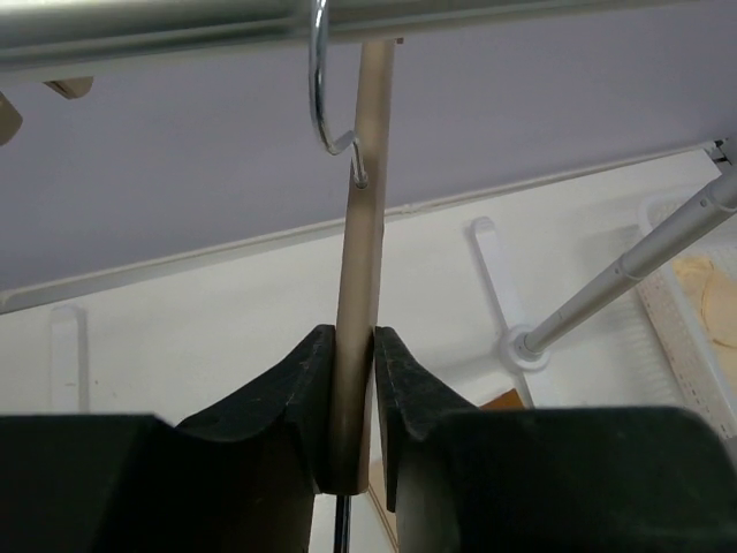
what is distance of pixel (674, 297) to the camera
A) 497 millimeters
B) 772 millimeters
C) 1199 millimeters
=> A) 497 millimeters
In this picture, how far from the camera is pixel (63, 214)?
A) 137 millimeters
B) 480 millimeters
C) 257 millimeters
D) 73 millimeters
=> B) 480 millimeters
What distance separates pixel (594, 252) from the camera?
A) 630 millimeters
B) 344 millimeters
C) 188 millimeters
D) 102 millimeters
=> A) 630 millimeters
